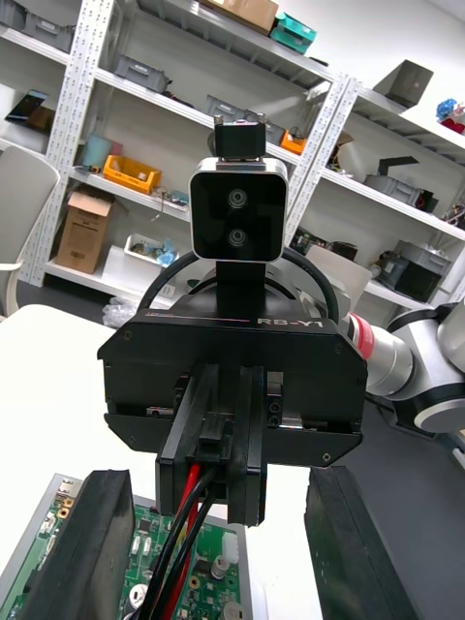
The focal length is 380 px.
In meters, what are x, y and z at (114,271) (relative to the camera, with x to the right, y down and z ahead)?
(-0.786, -0.253, 2.613)

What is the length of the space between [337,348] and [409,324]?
320mm

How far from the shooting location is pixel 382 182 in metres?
2.614

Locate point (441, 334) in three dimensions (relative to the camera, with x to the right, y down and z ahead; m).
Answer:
(0.220, 0.027, 0.392)

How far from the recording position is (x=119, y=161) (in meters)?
2.522

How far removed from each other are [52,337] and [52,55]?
2.040m

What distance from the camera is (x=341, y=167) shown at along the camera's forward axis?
9.053ft

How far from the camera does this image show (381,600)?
7.0cm

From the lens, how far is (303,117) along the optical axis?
2.764m

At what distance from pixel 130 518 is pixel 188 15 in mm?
2825

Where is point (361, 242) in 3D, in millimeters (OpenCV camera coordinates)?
(1083, -539, 3100)

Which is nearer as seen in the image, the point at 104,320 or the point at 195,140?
the point at 104,320

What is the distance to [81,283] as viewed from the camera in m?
2.559

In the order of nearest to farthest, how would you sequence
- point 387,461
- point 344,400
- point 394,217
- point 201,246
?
point 344,400 → point 201,246 → point 387,461 → point 394,217

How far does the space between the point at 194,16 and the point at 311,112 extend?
96.6cm

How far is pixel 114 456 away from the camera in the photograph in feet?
1.922

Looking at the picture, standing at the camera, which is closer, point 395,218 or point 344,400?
point 344,400

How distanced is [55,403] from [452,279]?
297.7 centimetres

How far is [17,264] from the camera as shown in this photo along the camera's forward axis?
1157 millimetres

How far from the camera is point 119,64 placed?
2142 mm

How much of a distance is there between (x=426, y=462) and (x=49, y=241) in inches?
112.01

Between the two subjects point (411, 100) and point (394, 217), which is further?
point (394, 217)

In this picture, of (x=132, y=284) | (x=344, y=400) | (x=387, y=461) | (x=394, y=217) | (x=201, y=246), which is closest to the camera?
(x=344, y=400)
